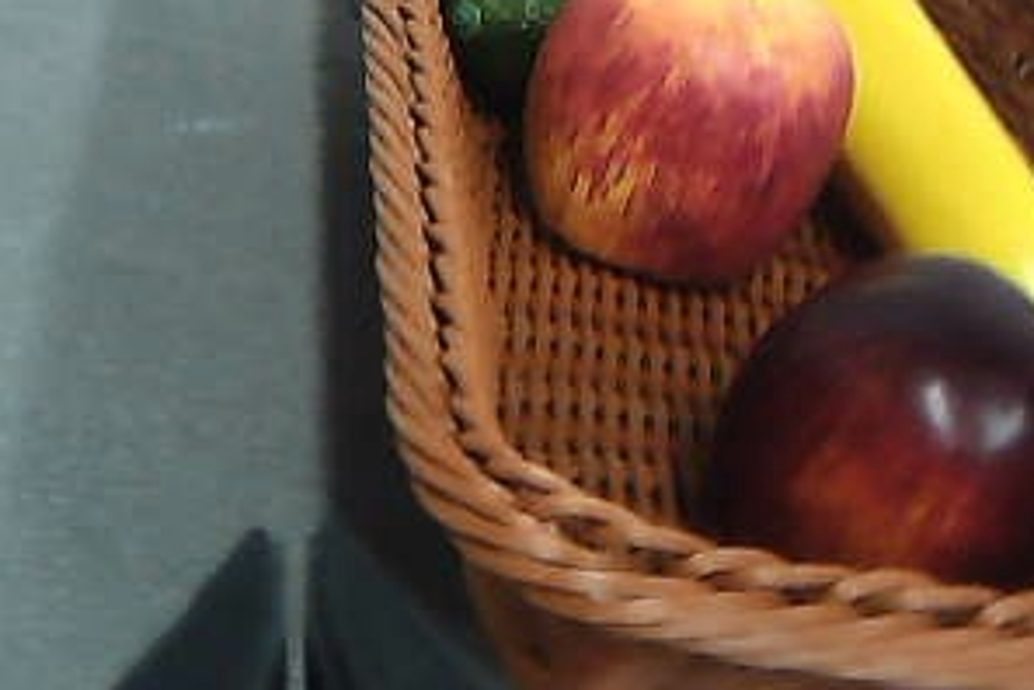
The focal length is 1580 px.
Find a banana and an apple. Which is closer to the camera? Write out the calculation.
Banana: at (941, 175), depth ~ 36.2 cm
Apple: at (684, 120), depth ~ 32.8 cm
Depths: 32.8 < 36.2
Answer: apple
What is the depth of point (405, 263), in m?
0.26
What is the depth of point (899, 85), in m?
0.38
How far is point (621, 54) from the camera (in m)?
0.33
